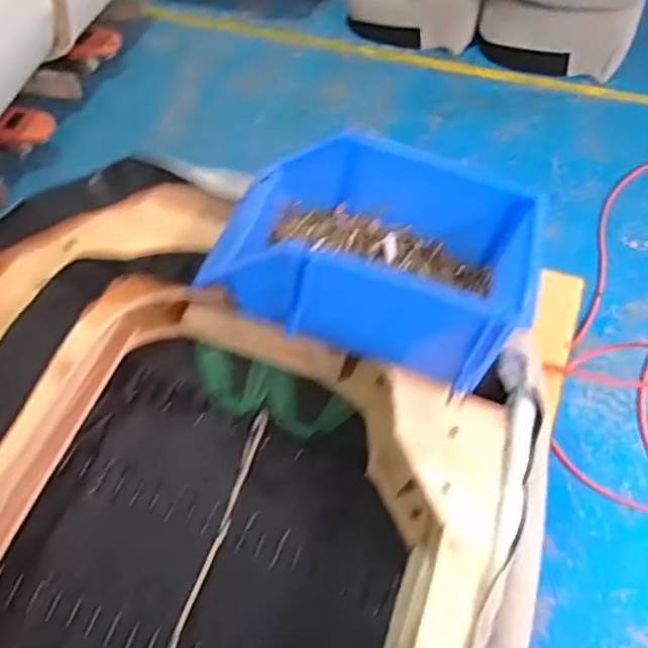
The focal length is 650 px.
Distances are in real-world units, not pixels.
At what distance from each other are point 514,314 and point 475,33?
2.261 meters

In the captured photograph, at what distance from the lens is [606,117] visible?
90.61 inches

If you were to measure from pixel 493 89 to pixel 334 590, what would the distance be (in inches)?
84.86

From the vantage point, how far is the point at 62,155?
2393 mm

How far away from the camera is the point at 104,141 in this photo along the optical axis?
246.7 centimetres

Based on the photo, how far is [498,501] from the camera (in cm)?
65.3

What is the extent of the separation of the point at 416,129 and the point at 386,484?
1660 mm

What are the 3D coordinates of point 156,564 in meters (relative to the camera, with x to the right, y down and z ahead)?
(-0.179, 0.258, 0.695)

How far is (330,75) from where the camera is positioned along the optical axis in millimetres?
2558

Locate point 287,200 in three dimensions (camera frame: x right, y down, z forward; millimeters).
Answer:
(-44, -147, 771)

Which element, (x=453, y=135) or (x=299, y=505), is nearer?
(x=299, y=505)

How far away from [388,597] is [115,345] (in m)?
0.416

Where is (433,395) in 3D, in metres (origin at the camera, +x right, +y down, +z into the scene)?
(0.118, 0.077, 0.701)

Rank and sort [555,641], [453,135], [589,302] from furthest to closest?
[453,135] > [589,302] > [555,641]

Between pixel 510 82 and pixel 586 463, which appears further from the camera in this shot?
pixel 510 82

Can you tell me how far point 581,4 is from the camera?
7.412 ft

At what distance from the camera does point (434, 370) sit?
688mm

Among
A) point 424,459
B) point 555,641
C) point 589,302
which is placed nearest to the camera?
point 424,459

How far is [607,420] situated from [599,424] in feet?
0.076

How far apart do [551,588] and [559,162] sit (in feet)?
4.713

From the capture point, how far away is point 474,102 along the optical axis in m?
2.339

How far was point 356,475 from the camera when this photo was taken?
770 mm

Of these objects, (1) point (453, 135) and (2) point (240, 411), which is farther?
(1) point (453, 135)
